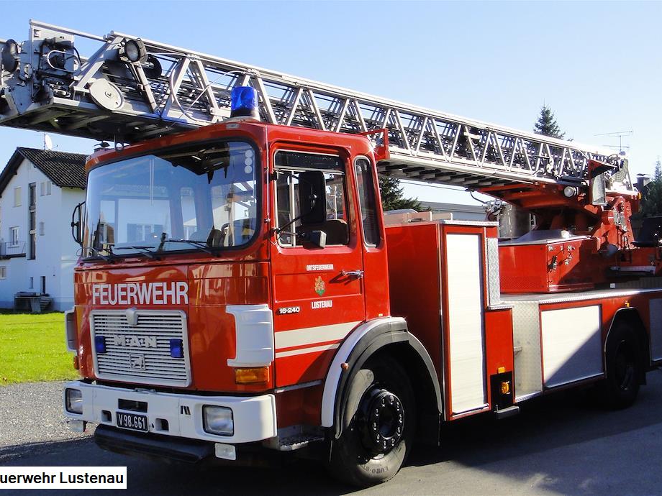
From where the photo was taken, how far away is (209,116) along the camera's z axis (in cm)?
621

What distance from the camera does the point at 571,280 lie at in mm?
9514

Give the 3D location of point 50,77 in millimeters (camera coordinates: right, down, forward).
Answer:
(-2172, -1316, 5299)

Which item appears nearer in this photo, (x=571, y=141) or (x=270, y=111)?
(x=270, y=111)

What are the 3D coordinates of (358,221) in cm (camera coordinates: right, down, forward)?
(22, -22, 560)

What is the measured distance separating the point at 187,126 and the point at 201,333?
6.49 ft

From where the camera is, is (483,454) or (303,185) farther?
(483,454)

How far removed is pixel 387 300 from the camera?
5.84m

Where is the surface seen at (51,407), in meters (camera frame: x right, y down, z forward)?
(-3.78, 2.16, 9.26)

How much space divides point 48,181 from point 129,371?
36.1m

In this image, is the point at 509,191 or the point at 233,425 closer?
the point at 233,425

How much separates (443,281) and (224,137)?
93.9 inches

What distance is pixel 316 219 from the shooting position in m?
5.12

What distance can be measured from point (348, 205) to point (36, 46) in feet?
8.94

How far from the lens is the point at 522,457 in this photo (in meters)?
6.64

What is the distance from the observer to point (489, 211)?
11.2m

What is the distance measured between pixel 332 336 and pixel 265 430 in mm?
964

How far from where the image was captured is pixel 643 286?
1715cm

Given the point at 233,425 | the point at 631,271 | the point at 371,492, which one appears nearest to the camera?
the point at 233,425

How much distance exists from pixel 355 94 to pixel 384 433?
11.9 feet

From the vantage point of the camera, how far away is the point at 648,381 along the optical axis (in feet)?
36.6

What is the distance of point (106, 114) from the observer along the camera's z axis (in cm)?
551

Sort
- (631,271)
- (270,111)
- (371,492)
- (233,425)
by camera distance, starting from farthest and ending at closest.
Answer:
(631,271) → (270,111) → (371,492) → (233,425)
